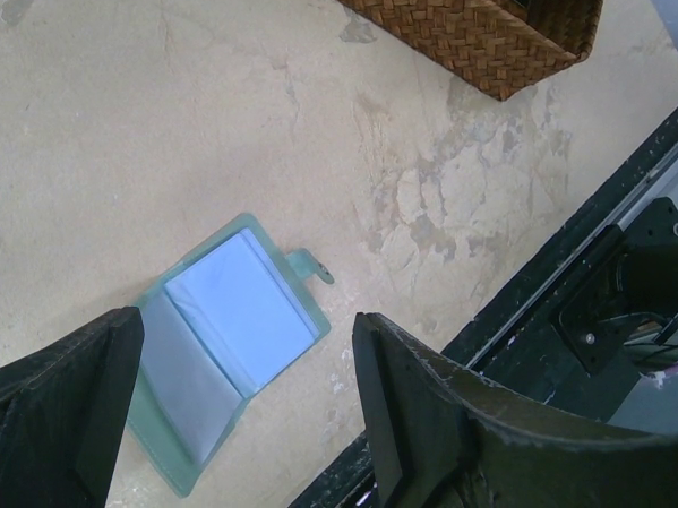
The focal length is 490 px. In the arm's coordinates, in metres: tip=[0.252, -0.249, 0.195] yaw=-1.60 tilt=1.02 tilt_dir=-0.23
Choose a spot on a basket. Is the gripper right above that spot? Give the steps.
Basket: at (503, 43)
Spot straight below the gripper: (173, 314)
Gap right in the image ≈ 0.234 m
Gap up in the image ≈ 0.204 m
Image right, in the arm's axes = (cos(yaw), sin(yaw)) = (cos(-1.60), sin(-1.60)) = (-0.029, -1.000)
Image up, in the arm's axes = (-sin(yaw), cos(yaw)) = (1.000, -0.029)
Move = gap right * image right + gap up * image up = 0.234 * (-0.029, -1.000) + 0.204 * (1.000, -0.029) = (0.197, -0.240) m
Target = tip + move = (0.252, -0.249) + (0.197, -0.240) = (0.449, -0.489) m
Length of the move = sqrt(0.197^2 + (-0.240)^2) = 0.310 m
Lined up (within 0.02 m)? 0.310 >= 0.02, so no
